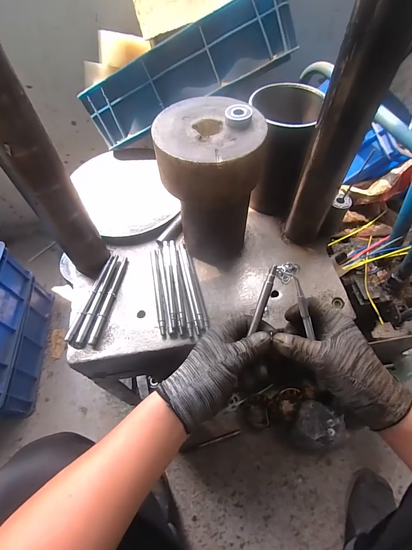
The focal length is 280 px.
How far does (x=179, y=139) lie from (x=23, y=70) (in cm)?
66.7

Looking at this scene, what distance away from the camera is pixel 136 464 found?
11.11 inches

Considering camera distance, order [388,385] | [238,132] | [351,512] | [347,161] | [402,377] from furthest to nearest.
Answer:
[402,377] → [351,512] → [347,161] → [238,132] → [388,385]

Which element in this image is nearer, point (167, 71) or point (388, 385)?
point (388, 385)

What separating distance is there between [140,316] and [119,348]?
59mm

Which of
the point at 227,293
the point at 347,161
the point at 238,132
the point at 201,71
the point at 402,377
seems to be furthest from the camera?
the point at 402,377

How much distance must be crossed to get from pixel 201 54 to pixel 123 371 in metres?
0.600

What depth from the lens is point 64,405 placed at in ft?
2.600

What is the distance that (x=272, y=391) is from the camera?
0.800m

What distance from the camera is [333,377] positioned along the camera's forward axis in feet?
0.968

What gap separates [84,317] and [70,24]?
70.1 centimetres

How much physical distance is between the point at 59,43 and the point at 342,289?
0.854m

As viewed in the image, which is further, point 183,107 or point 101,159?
point 101,159

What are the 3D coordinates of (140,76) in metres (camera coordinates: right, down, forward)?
(-0.127, -0.386, 0.551)

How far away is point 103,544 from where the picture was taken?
26.0cm

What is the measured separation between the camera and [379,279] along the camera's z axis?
57.9cm

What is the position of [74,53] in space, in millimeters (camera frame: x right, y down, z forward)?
(-329, -551, 706)

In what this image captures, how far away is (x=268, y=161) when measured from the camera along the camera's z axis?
0.504 m

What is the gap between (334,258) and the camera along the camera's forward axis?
0.590 metres

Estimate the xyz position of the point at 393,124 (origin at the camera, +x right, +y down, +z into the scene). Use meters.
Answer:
(0.348, -0.278, 0.526)

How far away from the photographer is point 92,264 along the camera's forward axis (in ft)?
1.565

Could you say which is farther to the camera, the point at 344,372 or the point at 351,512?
the point at 351,512

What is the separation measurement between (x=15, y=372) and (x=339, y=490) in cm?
86.5
